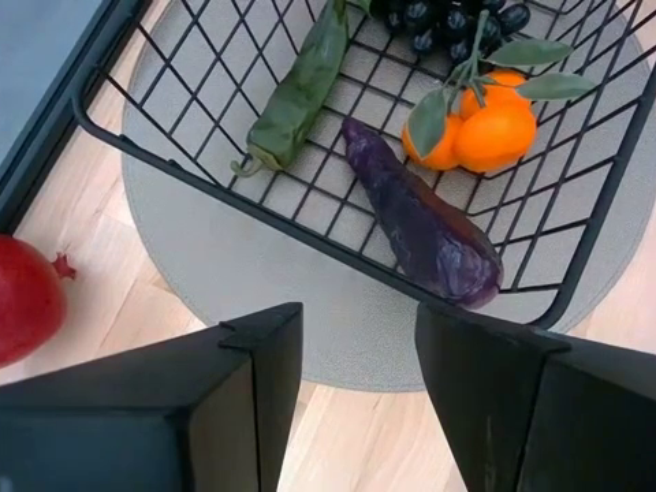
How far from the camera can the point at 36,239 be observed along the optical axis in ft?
1.036

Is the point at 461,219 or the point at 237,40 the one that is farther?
the point at 237,40

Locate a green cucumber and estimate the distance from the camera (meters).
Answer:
(297,82), 0.304 meters

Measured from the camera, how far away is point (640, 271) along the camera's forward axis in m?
0.296

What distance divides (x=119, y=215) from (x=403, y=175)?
206 mm

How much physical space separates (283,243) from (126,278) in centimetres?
11.2

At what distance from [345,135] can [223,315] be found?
0.493 ft

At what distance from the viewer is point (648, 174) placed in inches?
12.50

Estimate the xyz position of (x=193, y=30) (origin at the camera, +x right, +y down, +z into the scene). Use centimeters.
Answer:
(-10.6, -17.0, 34.6)

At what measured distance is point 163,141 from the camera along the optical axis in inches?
12.90

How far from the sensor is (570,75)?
0.853ft

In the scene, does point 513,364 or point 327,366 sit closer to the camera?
point 513,364

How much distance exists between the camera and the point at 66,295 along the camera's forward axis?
0.996 feet

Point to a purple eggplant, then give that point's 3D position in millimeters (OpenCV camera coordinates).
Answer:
(420,224), at (49, -11, 235)

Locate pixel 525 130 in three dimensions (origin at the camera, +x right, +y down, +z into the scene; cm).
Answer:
(11.8, -6.9, 26.6)

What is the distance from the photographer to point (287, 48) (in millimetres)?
342

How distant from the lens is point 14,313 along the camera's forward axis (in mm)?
238

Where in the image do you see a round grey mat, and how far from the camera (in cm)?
(332, 321), 29.1 cm

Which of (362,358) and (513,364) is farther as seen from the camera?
(362,358)

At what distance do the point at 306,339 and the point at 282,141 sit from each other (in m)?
0.132
